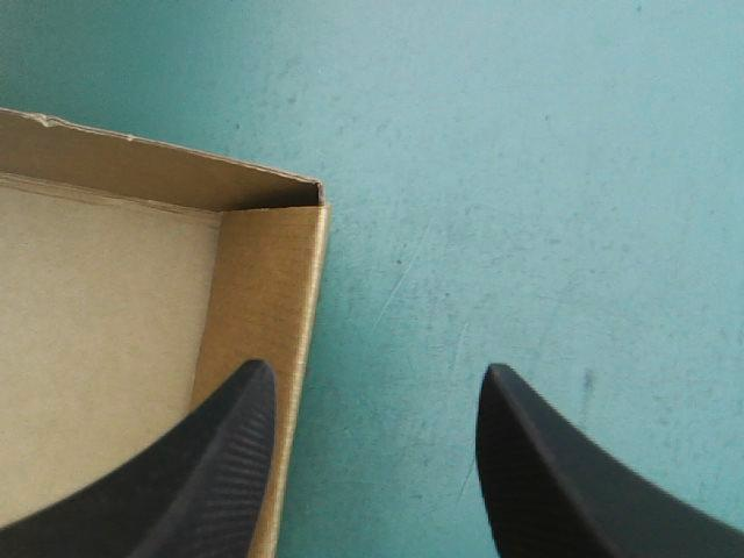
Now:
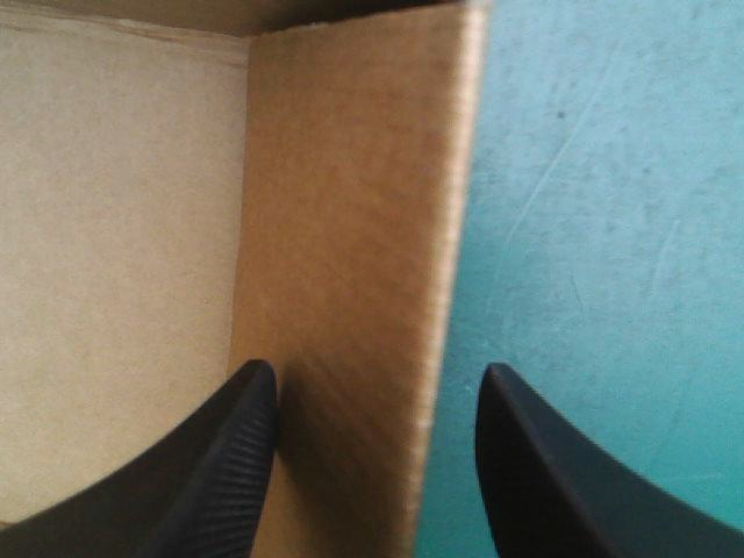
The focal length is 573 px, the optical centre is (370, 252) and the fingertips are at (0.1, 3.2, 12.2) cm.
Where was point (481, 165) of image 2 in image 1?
[356, 288]
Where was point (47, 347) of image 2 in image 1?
[62, 404]
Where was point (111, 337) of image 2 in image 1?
[109, 397]
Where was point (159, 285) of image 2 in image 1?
[148, 360]
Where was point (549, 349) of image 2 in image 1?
[396, 404]
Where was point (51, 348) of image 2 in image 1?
[65, 405]
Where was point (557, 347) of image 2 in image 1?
[401, 403]
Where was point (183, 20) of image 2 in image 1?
[186, 202]
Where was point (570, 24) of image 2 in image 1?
[402, 214]
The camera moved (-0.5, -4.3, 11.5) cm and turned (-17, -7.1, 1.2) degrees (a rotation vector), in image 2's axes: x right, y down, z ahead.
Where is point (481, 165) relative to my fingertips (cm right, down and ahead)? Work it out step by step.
Same point in image 1: (356, 288)
Lens distortion: small
Without the rotation = (356, 288) rotated by (17, 7.1, -1.2) degrees = (427, 115)
Parallax in x = 427 - 481 = -54 px
Pixels from centre = 427 - 370 = 57 px
Depth = (focal length × move right - pixels from centre × move ahead) / parallax = (573 × (-0.5) - 57 × 11.5) / (-54) = (-286.5 - 655.5) / (-54) = -942 / (-54) = 17.4 cm
Right of the camera = (x - centre x) × depth / focal length = (481 - 370) × 17.4 / 573 = 3.4 cm
Down from the camera = (y - centre y) × depth / focal length = (165 - 252) × 17.4 / 573 = -2.6 cm
Offset = (right, down, depth) - fingertips = (3.4, -2.6, 17.4) - (0.1, 3.2, 12.2) = (3.3, -5.8, 5.2) cm
Between the fingers? no
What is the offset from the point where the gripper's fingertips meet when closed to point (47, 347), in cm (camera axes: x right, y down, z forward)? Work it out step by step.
Same point in image 1: (62, 404)
Lens distortion: small
Without the rotation = (62, 404) rotated by (17, 7.1, -1.2) degrees = (158, 232)
Parallax in y = 232 - 347 = -115 px
Pixels from centre = 232 - 252 = -20 px
Depth = (focal length × move down - pixels from centre × move ahead) / parallax = (573 × (-4.3) - (-20) × 11.5) / (-115) = (-2463.9 - (-230)) / (-115) = -2233.9 / (-115) = 19.4 cm
Right of the camera = (x - centre x) × depth / focal length = (47 - 370) × 19.4 / 573 = -10.9 cm
Down from the camera = (y - centre y) × depth / focal length = (347 - 252) × 19.4 / 573 = 3.2 cm
Offset = (right, down, depth) - fingertips = (-10.9, 3.2, 19.4) - (0.1, 3.2, 12.2) = (-11.0, 0.0, 7.2) cm
Between the fingers? no
